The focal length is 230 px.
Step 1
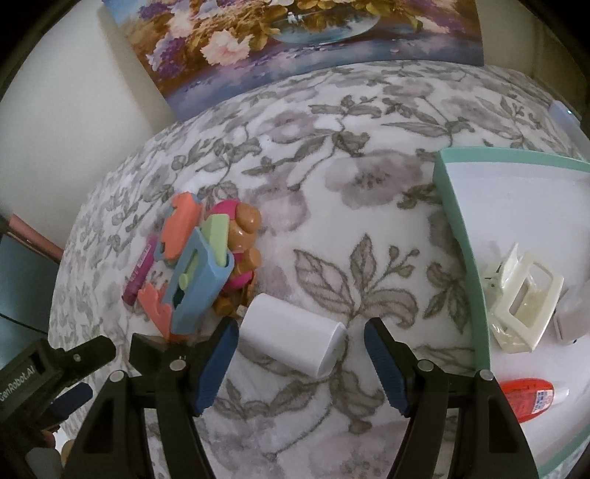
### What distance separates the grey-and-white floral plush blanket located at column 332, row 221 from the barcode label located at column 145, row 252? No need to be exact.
7 in.

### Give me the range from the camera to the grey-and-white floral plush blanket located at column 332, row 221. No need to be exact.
6 in.

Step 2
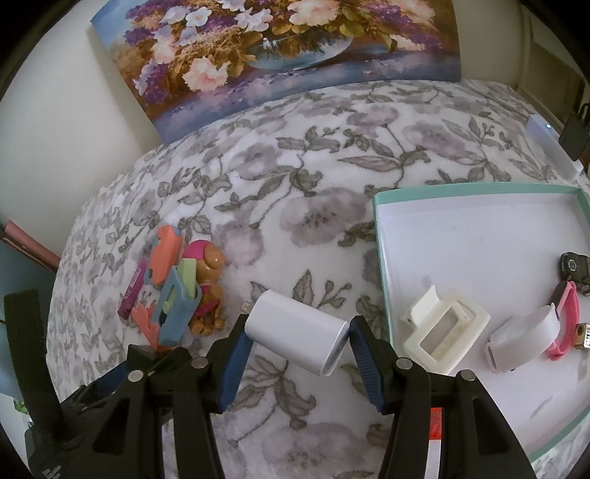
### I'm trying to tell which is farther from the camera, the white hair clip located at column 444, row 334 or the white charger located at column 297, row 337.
The white hair clip.

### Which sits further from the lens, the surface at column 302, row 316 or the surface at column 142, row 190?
The surface at column 142, row 190.

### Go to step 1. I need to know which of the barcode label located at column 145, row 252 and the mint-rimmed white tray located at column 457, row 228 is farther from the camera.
The barcode label.

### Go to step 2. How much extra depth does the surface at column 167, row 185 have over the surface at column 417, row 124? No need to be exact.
3 in.

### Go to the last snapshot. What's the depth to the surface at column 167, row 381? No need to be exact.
3 in.

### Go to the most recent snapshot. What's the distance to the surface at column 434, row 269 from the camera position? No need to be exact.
6 in.

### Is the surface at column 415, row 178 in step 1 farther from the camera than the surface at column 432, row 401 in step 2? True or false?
True.

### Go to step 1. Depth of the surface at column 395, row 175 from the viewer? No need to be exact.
6 in.

